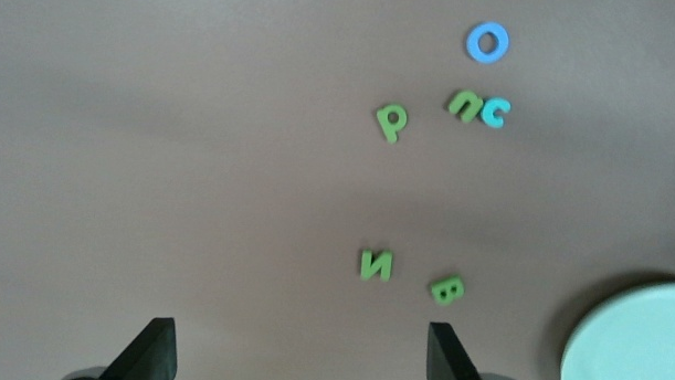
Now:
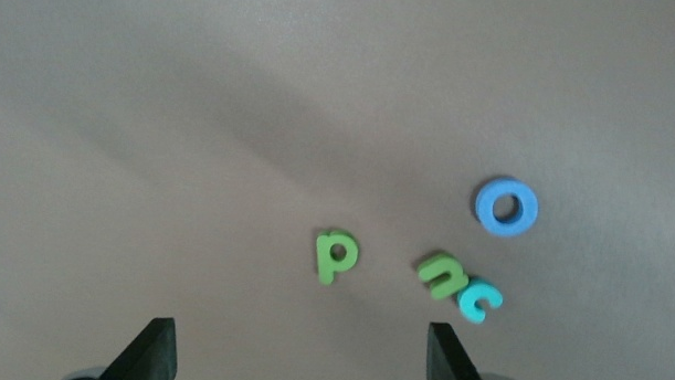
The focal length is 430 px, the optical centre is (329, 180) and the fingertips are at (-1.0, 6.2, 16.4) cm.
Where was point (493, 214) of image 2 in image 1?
[480, 50]
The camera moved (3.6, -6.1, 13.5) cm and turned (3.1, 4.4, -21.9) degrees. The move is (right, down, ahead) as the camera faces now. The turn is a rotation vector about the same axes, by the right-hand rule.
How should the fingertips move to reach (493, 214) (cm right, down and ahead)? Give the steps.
In image 1: (480, 50)
Lens distortion: small
With the camera's turn undone = (480, 50) rotated by (-3.1, -4.4, 21.9) degrees = (475, 134)
Disparity in y = 134 - 214 = -80 px
Pixels from centre = 134 - 180 = -46 px
Depth = (focal length * move down - pixels from centre * move ahead) / disparity = (430 * (-6.1) - (-46) * 13.5) / (-80) = (-2623 - (-621)) / (-80) = -2002 / (-80) = 25.0 cm
Right of the camera = (x - centre x) * depth / focal length = (493 - 329) * 25.0 / 430 = 9.5 cm
Down from the camera = (y - centre y) * depth / focal length = (214 - 180) * 25.0 / 430 = 2.0 cm
Offset = (right, down, depth) - fingertips = (9.5, 2.0, 25.0) - (-1.0, 6.2, 16.4) = (10.5, -4.2, 8.6) cm
Between the fingers? no
